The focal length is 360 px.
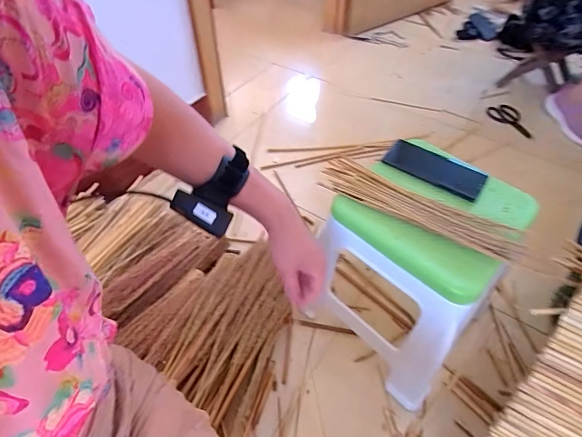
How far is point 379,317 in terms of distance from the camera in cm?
78.1

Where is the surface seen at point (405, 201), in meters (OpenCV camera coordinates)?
(0.169, -0.025, 0.536)

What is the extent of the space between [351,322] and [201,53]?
0.895m

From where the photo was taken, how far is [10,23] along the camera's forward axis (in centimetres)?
16.0

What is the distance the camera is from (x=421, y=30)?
1785 mm

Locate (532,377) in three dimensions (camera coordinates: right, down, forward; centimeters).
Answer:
(31.6, 20.9, 47.4)

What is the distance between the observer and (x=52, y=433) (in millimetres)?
193

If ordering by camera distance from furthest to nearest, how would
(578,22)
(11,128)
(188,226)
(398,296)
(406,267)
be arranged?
(578,22) → (188,226) → (398,296) → (406,267) → (11,128)

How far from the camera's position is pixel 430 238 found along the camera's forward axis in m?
0.505

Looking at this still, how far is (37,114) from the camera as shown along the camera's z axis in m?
0.192

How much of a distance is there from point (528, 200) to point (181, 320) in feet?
2.116

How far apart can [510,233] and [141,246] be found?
0.722m

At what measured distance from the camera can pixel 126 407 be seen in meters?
0.327

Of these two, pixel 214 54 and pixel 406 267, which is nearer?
pixel 406 267

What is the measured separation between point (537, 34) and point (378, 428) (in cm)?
126.5

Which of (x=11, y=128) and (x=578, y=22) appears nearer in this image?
(x=11, y=128)

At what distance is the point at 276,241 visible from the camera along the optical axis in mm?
460

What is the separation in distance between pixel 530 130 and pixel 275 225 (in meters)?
1.150

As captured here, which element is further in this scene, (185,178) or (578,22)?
(578,22)

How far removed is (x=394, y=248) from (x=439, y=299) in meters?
0.088

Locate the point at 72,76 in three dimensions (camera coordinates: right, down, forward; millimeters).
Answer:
(-118, -77, 195)

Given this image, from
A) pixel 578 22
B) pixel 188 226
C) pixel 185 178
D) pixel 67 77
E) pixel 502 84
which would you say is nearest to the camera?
pixel 67 77

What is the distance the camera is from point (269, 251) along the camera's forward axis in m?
0.803
